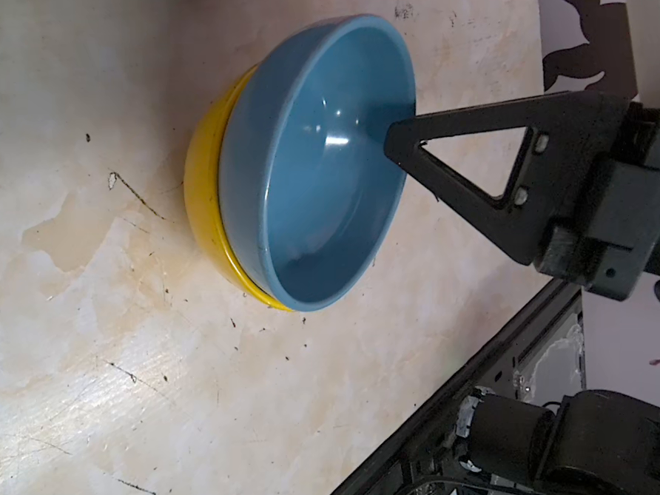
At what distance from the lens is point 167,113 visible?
0.786 feet

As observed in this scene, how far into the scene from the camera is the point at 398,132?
244 mm

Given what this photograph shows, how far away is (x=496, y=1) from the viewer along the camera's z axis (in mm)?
513

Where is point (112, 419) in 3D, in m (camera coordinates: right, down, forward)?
(-0.106, 0.078, 0.222)

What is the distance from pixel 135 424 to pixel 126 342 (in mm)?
40

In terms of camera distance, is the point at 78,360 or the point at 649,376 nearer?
the point at 78,360

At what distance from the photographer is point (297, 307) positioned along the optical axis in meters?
0.213

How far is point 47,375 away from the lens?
19.7 cm

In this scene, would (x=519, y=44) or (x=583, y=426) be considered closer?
(x=583, y=426)

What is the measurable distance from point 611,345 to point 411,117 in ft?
1.994

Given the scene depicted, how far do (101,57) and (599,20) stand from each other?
0.594 metres

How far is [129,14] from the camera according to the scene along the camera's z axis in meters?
0.221

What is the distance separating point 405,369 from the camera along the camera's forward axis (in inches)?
16.69

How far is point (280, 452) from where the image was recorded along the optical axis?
315mm

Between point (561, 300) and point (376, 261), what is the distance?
1.254 ft

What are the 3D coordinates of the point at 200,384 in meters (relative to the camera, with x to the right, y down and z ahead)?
(-0.073, 0.071, 0.263)

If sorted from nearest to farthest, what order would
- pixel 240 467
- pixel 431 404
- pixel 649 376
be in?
pixel 240 467 < pixel 431 404 < pixel 649 376

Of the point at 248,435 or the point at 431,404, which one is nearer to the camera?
the point at 248,435

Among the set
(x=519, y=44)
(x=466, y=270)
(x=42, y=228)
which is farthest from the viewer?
(x=519, y=44)

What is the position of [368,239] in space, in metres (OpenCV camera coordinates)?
(0.016, -0.004, 0.264)

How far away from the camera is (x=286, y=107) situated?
167 mm

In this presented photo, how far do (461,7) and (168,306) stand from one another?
1.198 ft

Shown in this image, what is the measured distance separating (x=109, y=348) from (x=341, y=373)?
0.182 meters
